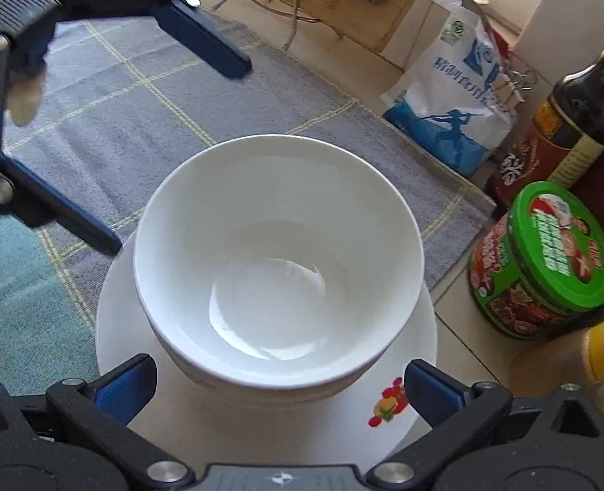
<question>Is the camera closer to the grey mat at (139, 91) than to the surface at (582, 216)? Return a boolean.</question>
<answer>False</answer>
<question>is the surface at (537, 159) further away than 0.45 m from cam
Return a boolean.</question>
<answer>False</answer>
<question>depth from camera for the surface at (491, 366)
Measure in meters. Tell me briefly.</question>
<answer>The surface at (491, 366) is at a depth of 0.256 m.</answer>
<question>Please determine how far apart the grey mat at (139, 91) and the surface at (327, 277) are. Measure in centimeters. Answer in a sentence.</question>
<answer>The grey mat at (139, 91) and the surface at (327, 277) are 29.4 cm apart.</answer>
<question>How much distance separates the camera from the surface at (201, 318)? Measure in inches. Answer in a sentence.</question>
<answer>The surface at (201, 318) lies at roughly 5.4 in from the camera.</answer>
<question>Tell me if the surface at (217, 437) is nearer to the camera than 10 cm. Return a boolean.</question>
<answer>False</answer>
